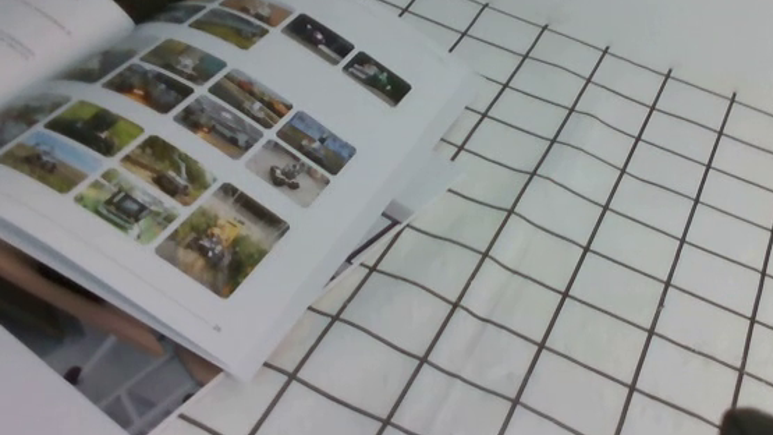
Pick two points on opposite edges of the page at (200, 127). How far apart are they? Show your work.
Real span ~ 18.2 cm
Endpoints: (97, 55), (360, 239)
Span in the image = sqrt((360 - 97)**2 + (239 - 55)**2) = 321 px
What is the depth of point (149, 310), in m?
0.369
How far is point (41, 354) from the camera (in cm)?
36.9
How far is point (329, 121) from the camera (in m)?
0.487
